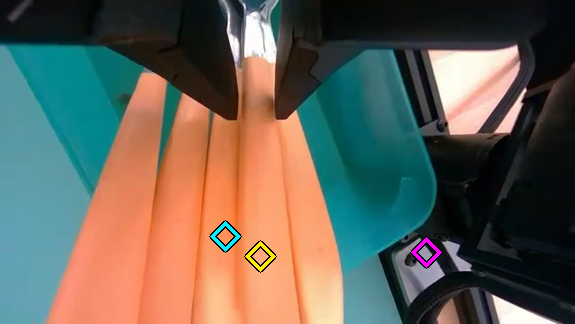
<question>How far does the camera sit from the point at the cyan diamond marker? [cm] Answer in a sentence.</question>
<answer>From where the picture was taken, the point at the cyan diamond marker is about 9.8 cm away.</answer>
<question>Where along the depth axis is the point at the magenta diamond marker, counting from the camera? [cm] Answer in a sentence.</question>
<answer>The point at the magenta diamond marker appears at a camera distance of 19.7 cm.</answer>
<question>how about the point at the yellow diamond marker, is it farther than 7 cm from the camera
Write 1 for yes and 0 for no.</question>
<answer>1</answer>
